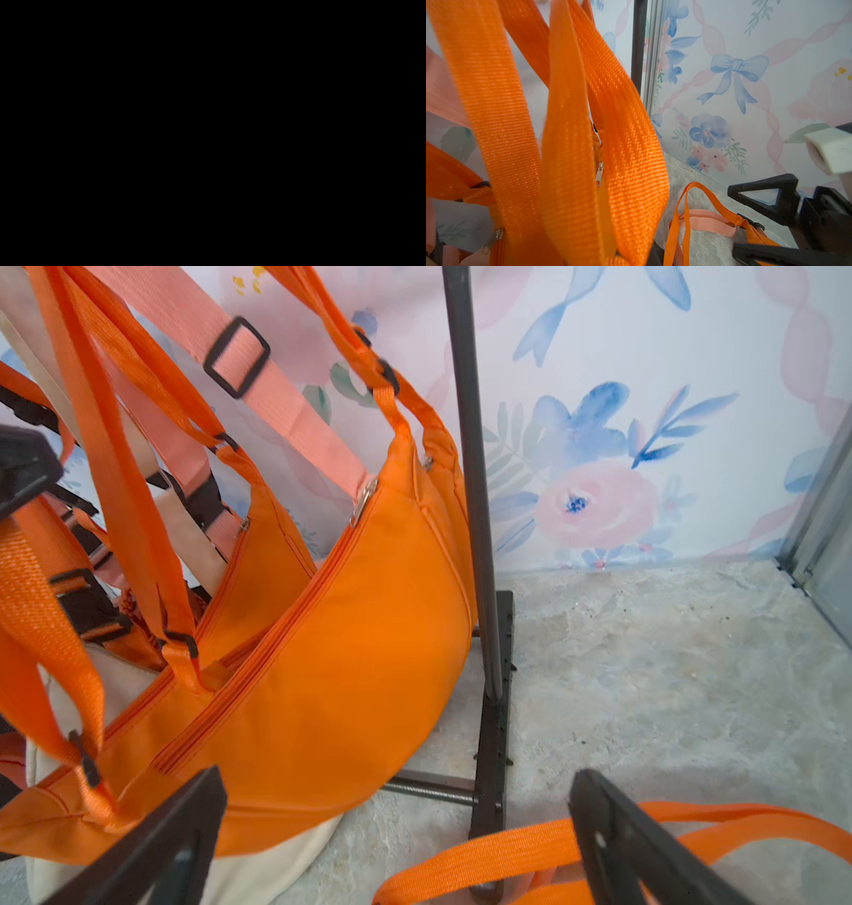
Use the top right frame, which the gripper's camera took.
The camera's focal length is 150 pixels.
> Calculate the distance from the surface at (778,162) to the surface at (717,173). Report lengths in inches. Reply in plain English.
The surface at (778,162) and the surface at (717,173) are 8.0 in apart.
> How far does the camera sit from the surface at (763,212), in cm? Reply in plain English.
From the viewpoint of this photo, the surface at (763,212) is 21.0 cm away.
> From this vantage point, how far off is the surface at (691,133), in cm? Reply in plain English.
The surface at (691,133) has a depth from the camera of 62.8 cm.
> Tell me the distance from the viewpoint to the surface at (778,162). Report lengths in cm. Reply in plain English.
Along the camera's viewing axis, the surface at (778,162) is 46.3 cm out.
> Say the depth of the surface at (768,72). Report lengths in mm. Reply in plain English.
Along the camera's viewing axis, the surface at (768,72) is 397 mm out.
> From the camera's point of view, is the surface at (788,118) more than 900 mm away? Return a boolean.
False
